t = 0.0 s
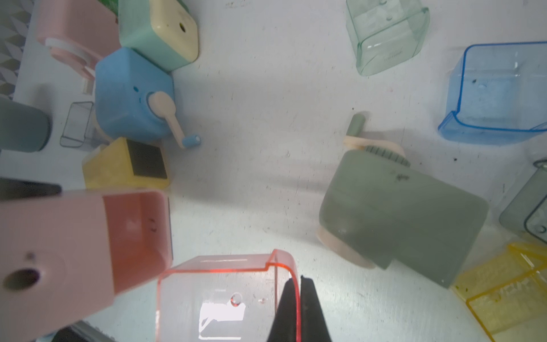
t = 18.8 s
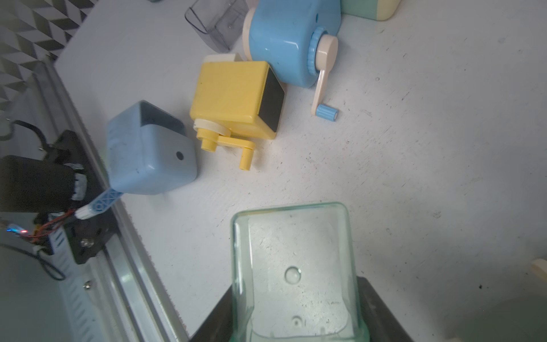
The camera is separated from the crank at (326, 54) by 158 millimeters.
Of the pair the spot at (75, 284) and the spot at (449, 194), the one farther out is the spot at (75, 284).
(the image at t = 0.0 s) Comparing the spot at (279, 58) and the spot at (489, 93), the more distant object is the spot at (279, 58).
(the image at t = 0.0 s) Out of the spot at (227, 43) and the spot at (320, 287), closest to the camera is the spot at (320, 287).
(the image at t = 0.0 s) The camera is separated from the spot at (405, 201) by 115 millimeters.
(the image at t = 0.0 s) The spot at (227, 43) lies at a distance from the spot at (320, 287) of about 277 millimeters.
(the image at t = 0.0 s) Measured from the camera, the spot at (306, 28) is 207 millimeters away.
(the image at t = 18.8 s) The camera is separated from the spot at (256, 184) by 196 millimeters.
